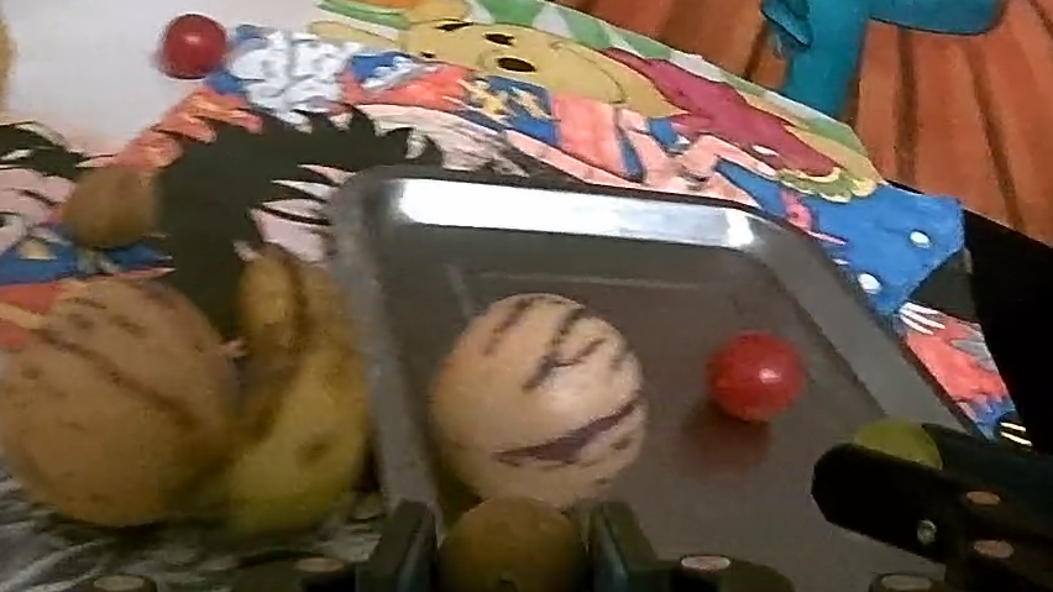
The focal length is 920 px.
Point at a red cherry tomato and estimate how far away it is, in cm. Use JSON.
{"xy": [753, 375], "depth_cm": 27.5}
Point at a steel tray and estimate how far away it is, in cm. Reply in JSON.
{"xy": [565, 200], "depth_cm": 36.6}
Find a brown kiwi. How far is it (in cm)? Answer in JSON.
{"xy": [512, 569], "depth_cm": 12.6}
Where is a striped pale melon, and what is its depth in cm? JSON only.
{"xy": [538, 398], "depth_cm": 20.4}
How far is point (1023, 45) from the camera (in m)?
0.787
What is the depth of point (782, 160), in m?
0.432
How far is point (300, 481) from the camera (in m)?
0.186
